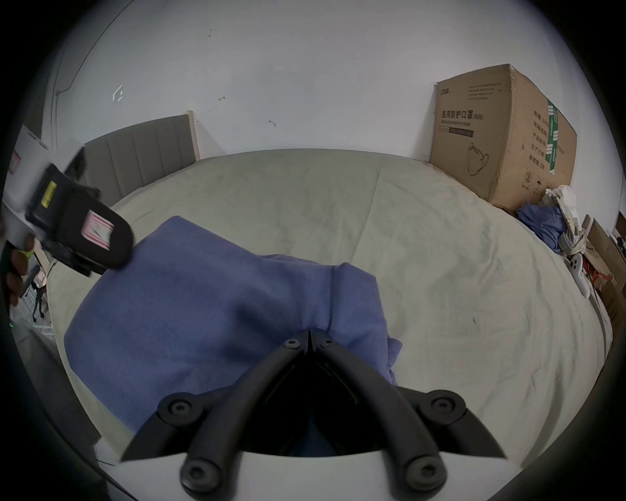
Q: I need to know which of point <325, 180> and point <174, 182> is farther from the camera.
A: point <174, 182>
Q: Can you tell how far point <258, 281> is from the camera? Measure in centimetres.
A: 12.6
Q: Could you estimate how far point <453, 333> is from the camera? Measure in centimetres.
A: 11.9
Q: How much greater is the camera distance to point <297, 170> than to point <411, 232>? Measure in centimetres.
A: 25.8
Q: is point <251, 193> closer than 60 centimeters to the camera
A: yes
